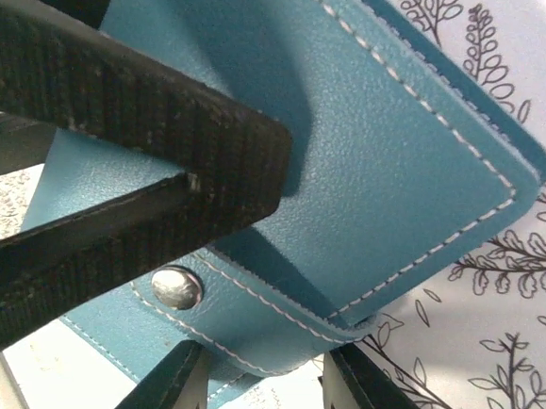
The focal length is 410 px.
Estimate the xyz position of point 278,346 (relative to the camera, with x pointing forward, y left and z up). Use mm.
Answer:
(80, -1, -28)

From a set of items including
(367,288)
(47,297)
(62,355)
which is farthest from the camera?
(62,355)

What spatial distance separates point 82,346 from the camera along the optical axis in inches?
6.70

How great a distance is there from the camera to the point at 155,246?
0.06 meters

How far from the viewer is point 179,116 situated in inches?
1.96

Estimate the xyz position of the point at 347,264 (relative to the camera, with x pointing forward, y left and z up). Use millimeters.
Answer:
(71, -13, -10)

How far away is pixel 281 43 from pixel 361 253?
0.118ft

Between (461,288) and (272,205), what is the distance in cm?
4.2

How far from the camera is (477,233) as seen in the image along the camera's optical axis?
6.2 cm

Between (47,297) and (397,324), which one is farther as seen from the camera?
(397,324)

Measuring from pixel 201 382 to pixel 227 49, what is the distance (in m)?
0.07

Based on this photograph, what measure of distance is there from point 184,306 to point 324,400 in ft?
0.14

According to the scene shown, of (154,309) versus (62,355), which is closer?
(154,309)

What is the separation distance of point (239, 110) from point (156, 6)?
24 millimetres

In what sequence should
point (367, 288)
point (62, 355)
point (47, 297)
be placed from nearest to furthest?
point (47, 297) < point (367, 288) < point (62, 355)

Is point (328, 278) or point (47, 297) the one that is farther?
point (328, 278)

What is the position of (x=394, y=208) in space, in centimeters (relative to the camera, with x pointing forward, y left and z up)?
(6.4, -1.9, -0.1)

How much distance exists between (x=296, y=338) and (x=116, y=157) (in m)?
0.05

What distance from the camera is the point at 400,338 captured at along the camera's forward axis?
0.09 m

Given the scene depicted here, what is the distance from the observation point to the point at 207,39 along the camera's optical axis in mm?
62

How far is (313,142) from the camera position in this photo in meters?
0.06

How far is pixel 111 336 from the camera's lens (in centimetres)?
9.5

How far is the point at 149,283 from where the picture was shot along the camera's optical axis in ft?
0.27
